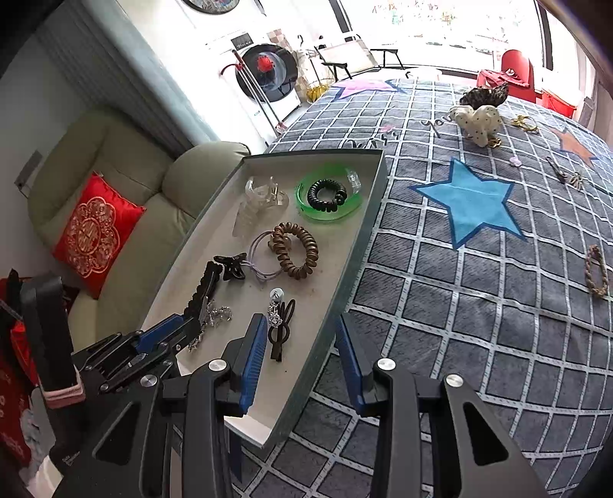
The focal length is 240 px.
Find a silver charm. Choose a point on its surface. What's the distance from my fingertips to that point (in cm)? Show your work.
Where the fingertips would meet: at (301, 326), depth ≈ 12.9 cm
Silver charm: at (275, 313), depth ≈ 19.6 cm
Ahead = object depth − fingertip depth = 19.6 − 12.9 = 6.7 cm
Right of the fingertips ≈ -2.2 cm
Down from the fingertips ≈ 0.7 cm
Distance = √(ahead² + right² + down²) = √(6.7² + (-2.2)² + 0.7²) = 7.1 cm
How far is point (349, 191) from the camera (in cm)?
23.6
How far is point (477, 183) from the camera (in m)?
0.20
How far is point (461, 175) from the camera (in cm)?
21.1
